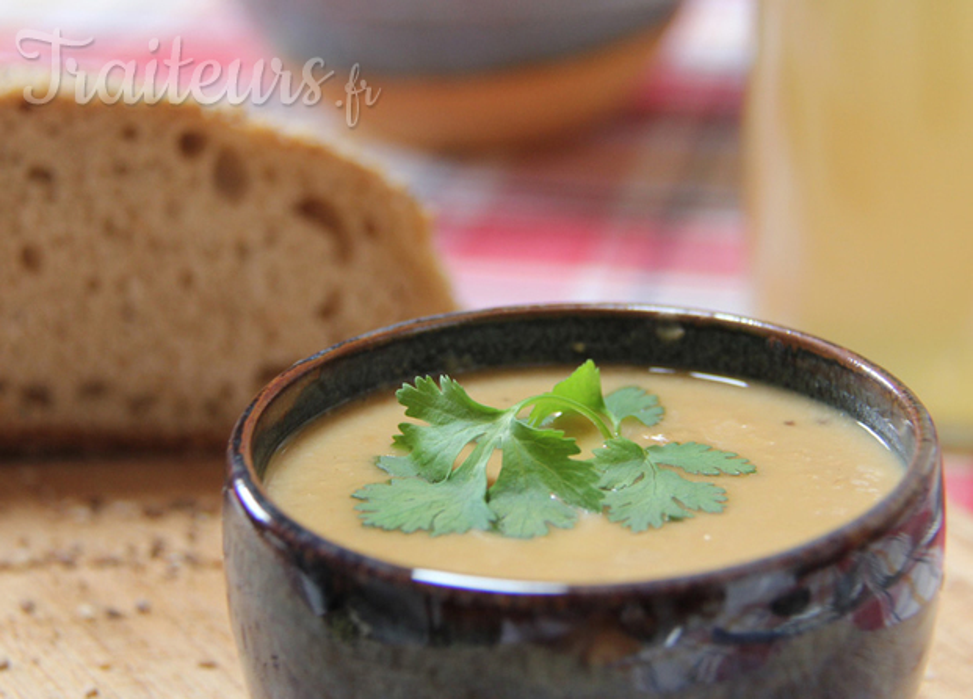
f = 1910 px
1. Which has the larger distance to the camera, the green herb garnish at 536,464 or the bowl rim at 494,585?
green herb garnish
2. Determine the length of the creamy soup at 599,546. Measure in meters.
0.100
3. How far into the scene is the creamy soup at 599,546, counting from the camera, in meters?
0.282
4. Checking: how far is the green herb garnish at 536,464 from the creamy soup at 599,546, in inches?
0.9
